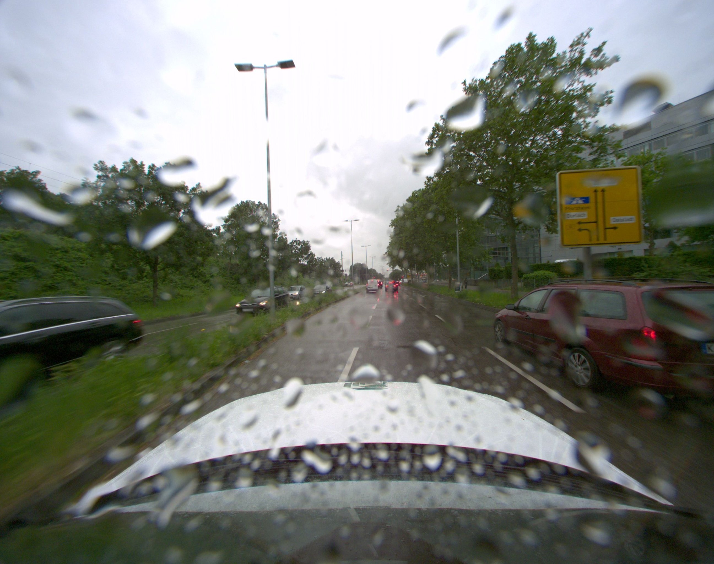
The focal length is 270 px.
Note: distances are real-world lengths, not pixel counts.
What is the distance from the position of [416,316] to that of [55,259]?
26949mm

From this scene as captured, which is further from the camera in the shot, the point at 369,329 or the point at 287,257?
the point at 287,257

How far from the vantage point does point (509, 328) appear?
576 cm

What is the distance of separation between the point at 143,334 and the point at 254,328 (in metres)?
2.31

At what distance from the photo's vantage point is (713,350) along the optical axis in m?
2.47

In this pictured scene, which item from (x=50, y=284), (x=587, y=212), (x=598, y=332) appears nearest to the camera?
(x=598, y=332)

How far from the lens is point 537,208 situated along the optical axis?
12.0 meters

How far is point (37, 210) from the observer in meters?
35.4

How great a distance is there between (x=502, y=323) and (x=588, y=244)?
604 cm

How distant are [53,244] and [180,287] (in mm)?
9335

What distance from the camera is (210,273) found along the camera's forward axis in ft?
115

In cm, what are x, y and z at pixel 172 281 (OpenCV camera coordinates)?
(-1934, 11, 2732)

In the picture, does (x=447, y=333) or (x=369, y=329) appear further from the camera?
(x=369, y=329)

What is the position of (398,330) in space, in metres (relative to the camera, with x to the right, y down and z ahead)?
(1.15, 1.56, 8.36)

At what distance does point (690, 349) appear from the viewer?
247cm

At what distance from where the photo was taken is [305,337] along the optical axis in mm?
7586

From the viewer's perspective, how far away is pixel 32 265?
58.1ft

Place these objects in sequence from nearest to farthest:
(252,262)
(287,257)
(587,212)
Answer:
1. (587,212)
2. (252,262)
3. (287,257)

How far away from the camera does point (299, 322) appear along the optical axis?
410 inches

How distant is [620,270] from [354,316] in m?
29.6

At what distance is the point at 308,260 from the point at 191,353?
151 feet

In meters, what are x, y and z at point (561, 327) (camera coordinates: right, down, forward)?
(3.03, 0.70, 4.06)

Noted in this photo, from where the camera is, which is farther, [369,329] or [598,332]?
[369,329]
